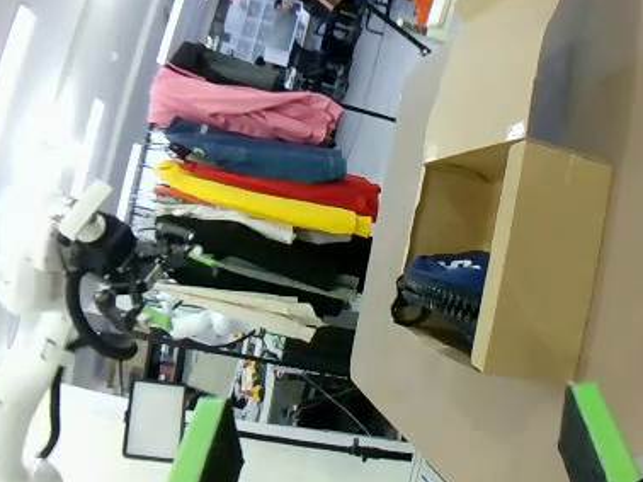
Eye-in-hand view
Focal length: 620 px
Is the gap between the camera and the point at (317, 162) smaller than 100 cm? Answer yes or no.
No.
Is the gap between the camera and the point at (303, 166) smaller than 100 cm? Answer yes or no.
No.
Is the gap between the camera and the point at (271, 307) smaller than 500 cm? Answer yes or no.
Yes.
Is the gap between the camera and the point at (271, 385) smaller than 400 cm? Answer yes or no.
Yes.
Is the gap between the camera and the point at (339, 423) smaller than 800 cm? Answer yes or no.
Yes.
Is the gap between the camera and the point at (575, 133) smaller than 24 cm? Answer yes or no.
No.
